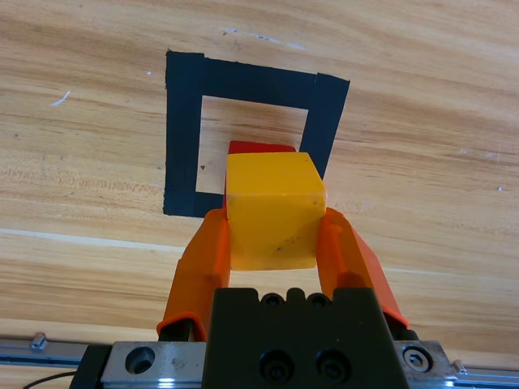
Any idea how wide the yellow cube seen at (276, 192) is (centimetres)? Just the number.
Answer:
4.0
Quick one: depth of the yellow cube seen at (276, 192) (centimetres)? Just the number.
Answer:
12.8
